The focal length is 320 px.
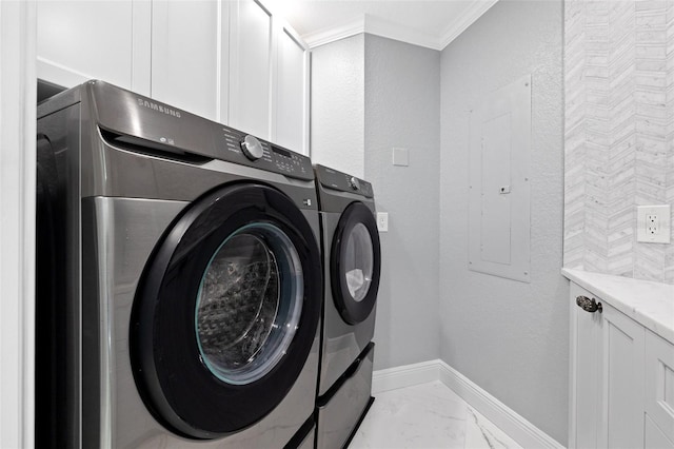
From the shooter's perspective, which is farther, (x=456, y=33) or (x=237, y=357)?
(x=456, y=33)

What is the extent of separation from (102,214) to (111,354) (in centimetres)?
24

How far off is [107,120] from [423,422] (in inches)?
74.4

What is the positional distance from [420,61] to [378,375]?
2046 mm

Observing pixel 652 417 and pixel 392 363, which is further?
pixel 392 363

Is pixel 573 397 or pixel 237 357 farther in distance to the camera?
pixel 573 397

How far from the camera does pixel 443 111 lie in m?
2.13

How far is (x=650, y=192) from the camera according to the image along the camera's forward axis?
1.10 metres

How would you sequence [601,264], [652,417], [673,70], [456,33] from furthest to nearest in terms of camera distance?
[456,33], [601,264], [673,70], [652,417]

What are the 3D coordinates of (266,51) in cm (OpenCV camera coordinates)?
(-36, -90, 166)

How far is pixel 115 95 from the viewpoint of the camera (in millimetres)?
582

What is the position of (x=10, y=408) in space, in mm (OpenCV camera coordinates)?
(-427, 240, 419)

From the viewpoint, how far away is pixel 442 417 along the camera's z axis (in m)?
1.74

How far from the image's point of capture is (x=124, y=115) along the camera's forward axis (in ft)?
1.92

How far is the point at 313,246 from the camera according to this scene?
104cm

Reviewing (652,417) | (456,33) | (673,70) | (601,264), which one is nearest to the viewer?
(652,417)

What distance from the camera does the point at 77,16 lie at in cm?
94

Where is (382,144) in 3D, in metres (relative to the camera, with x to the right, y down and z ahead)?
(0.29, -0.50, 2.02)

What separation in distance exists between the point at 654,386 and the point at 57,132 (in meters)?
1.31

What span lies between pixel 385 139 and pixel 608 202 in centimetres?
118

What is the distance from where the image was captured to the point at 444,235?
212cm

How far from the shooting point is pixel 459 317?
1.99 meters

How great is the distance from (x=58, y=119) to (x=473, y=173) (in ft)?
6.04
